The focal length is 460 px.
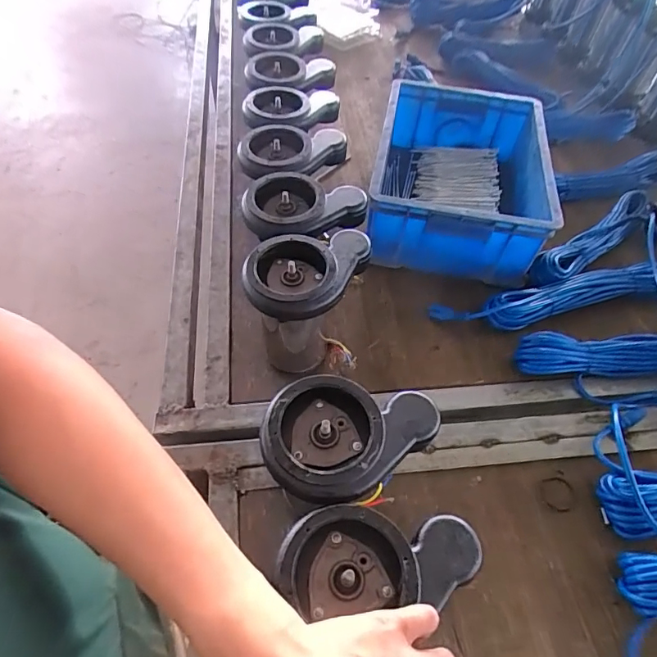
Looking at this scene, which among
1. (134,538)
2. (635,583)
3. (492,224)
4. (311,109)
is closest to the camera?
(134,538)

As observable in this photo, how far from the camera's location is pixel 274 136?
735mm

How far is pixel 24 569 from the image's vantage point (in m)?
0.274

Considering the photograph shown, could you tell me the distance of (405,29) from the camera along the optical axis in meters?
1.579

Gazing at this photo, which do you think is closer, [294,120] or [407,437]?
[407,437]

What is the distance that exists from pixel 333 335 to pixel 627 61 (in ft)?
3.829

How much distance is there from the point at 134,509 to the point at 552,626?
1.633ft

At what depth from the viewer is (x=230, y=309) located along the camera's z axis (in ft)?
2.464

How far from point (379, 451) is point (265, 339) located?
0.340 metres

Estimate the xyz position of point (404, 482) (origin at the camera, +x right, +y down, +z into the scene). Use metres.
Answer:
(0.098, 0.201, 0.600)

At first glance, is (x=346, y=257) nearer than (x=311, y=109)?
Yes

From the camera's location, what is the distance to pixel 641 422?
0.675 meters

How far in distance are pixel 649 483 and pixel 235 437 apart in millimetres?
534

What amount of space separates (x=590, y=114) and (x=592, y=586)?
1173 millimetres

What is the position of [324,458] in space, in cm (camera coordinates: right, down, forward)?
(-0.4, 12.4, 44.0)

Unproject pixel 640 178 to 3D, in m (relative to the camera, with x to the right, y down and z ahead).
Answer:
(0.696, -0.335, 1.030)

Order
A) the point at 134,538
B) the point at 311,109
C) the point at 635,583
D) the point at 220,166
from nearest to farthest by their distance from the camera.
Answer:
the point at 134,538, the point at 635,583, the point at 311,109, the point at 220,166

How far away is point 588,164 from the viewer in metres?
1.225

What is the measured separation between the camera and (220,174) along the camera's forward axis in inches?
37.52

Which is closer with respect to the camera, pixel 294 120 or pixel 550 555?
pixel 550 555

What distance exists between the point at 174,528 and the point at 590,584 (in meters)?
0.521

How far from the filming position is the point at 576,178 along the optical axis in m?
0.996

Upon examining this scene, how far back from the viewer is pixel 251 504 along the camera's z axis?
0.579m
